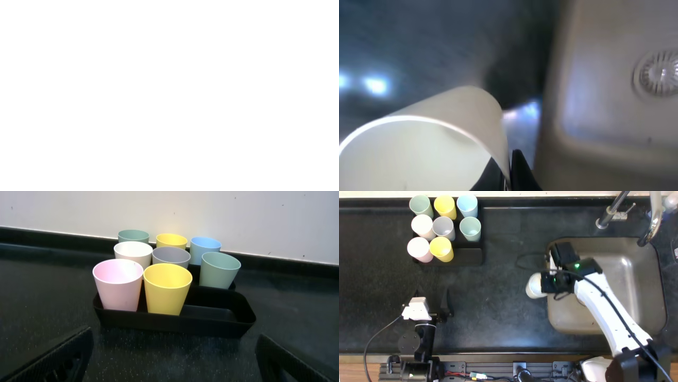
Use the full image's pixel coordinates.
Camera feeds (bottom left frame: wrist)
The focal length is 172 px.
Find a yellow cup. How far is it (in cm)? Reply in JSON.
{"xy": [167, 288], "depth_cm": 23.7}
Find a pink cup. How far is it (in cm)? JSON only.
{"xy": [118, 284], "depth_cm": 23.4}
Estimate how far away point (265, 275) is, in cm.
50.1
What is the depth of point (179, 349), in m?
0.260
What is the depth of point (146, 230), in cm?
46.4
